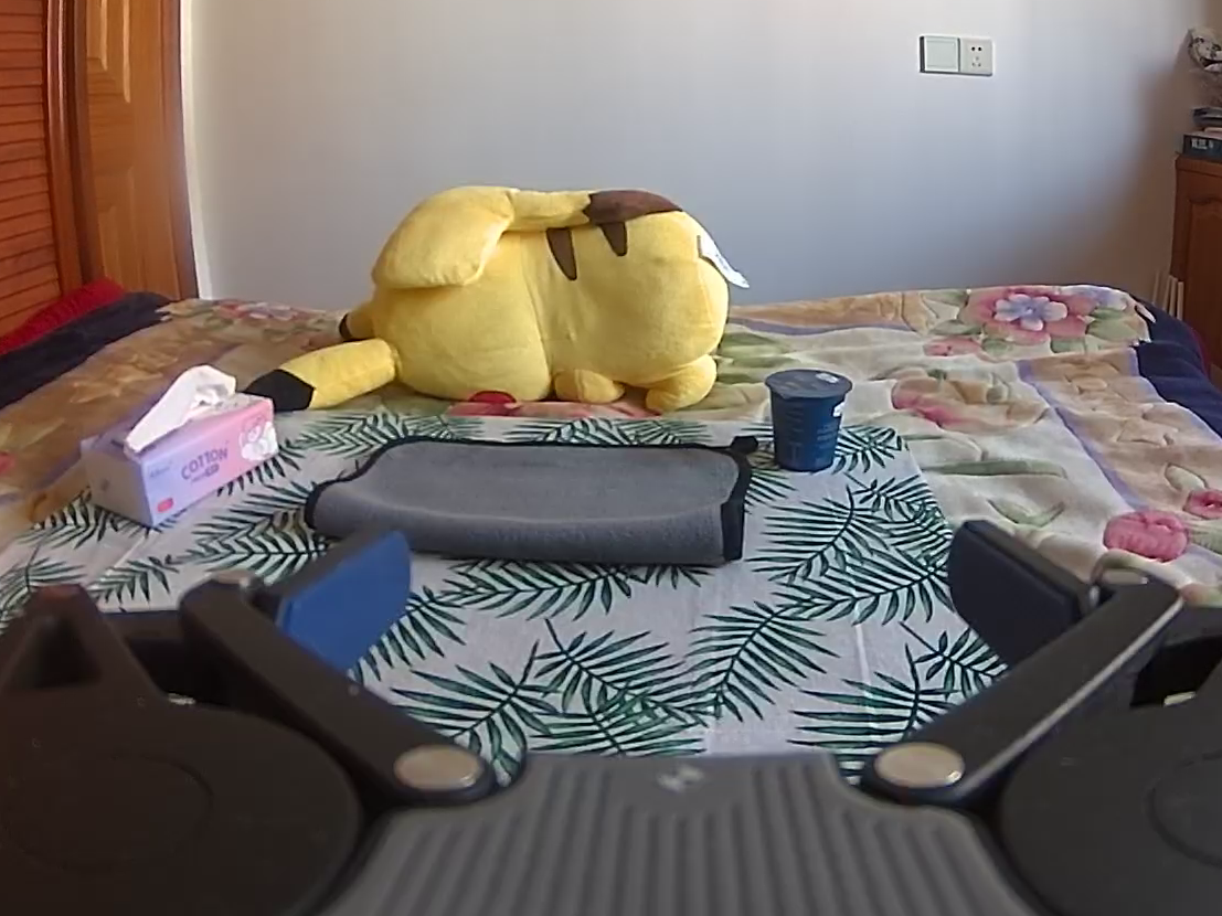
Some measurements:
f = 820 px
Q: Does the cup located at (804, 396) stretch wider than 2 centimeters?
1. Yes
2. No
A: 1. Yes
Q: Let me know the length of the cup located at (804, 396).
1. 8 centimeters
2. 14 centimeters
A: 1. 8 centimeters
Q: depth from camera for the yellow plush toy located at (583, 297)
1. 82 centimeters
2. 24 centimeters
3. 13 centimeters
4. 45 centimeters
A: 1. 82 centimeters
